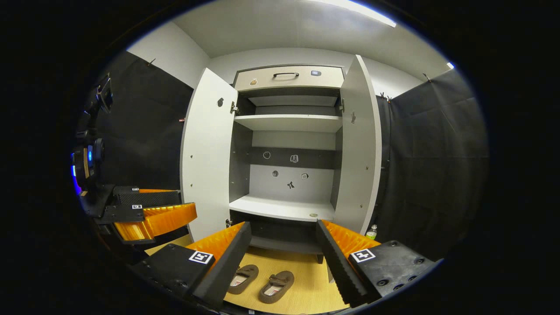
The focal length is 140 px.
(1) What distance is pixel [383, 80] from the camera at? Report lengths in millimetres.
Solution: 1003
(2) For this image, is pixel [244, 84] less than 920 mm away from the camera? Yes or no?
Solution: yes
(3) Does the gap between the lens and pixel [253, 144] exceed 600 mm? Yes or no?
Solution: yes
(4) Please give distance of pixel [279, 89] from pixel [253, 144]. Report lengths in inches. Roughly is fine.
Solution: 17
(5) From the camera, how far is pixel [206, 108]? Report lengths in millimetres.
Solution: 398
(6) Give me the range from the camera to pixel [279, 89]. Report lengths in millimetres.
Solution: 564
